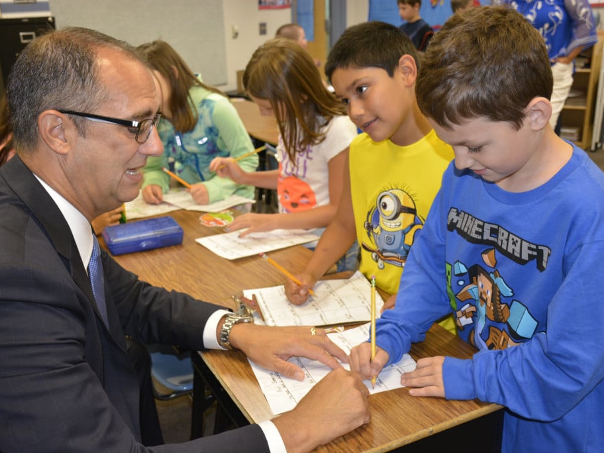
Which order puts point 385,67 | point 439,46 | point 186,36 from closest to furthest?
point 439,46 < point 385,67 < point 186,36

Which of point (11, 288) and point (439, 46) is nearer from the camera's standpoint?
point (11, 288)

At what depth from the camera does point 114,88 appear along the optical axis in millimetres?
1135

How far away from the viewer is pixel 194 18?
6.27m

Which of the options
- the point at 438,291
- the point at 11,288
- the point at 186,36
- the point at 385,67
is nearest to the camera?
the point at 11,288

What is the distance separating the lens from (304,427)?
3.36 feet

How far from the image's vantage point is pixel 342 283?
162 cm

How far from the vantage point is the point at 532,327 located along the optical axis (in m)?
1.10

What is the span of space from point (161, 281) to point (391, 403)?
90cm

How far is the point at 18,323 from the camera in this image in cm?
88

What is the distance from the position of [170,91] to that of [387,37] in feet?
4.12

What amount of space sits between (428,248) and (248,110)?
11.9ft

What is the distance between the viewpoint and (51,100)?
3.63ft

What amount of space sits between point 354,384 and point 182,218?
1378mm

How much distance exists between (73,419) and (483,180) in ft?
2.92

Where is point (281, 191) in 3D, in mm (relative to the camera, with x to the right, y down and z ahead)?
(-85, -146, 2368)

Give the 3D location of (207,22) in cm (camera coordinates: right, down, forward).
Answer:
(-107, -231, 639)

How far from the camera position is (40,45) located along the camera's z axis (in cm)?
113

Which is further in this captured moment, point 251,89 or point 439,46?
point 251,89

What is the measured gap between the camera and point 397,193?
1.59 meters

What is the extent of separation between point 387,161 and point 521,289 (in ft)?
2.10

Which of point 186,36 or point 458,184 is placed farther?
point 186,36

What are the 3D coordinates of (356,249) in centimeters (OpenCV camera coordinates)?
(20, 8, 210)
